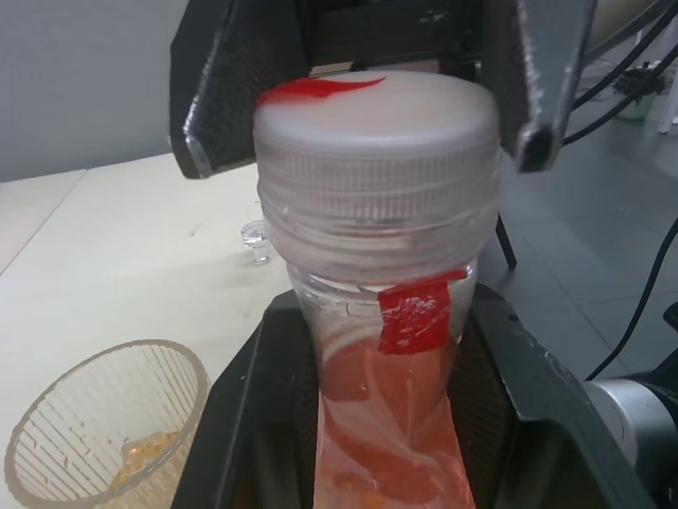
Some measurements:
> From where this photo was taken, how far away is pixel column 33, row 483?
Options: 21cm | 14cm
14cm
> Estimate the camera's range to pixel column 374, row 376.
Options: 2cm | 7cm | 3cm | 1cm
7cm
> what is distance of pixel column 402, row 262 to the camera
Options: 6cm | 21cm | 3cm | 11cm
6cm
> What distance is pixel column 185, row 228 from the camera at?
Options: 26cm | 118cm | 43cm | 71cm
43cm
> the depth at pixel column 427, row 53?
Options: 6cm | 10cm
10cm
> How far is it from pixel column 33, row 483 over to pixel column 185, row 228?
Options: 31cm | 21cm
31cm
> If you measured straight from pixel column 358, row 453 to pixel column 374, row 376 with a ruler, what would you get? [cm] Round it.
2cm.
